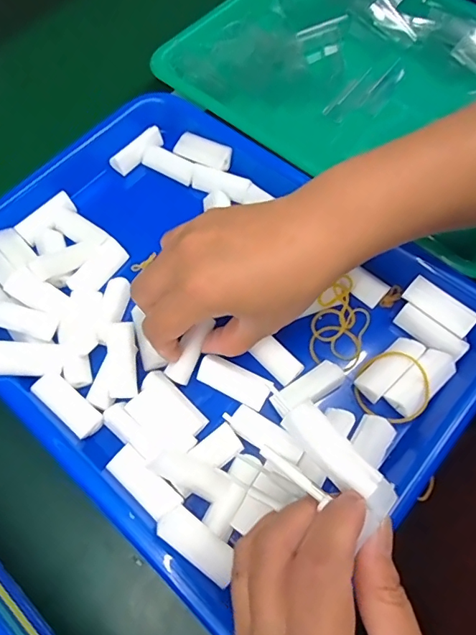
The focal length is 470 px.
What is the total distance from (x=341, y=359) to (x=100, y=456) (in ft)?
0.533

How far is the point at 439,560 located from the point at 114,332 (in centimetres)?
23.1

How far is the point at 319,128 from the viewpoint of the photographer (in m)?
0.387

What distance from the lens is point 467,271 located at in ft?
1.025

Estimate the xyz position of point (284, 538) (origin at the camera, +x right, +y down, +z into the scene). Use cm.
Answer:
(1.8, 8.5, 18.3)

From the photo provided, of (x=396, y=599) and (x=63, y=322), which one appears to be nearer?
(x=396, y=599)

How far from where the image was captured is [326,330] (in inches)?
12.36

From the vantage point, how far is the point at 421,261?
0.311 m

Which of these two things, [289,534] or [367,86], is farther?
[367,86]

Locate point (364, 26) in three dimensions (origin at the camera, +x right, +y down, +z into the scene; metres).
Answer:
(0.117, -0.270, 0.431)

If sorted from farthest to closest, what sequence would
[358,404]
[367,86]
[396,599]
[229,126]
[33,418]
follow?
1. [367,86]
2. [229,126]
3. [358,404]
4. [33,418]
5. [396,599]

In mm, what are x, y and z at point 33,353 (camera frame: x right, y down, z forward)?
(-128, 23, 287)

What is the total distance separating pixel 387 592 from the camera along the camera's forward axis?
0.597 ft

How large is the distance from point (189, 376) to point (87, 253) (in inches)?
4.67

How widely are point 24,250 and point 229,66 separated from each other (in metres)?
0.234

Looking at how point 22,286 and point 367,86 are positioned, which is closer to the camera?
point 22,286

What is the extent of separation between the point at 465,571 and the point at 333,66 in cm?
39.9

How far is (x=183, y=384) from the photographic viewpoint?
29.2 centimetres

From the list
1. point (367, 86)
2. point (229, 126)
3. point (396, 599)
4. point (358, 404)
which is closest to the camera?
point (396, 599)

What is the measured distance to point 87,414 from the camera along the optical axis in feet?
0.915

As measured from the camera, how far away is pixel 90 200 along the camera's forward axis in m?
0.371

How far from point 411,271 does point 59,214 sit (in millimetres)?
252

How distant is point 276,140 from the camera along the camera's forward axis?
1.187ft
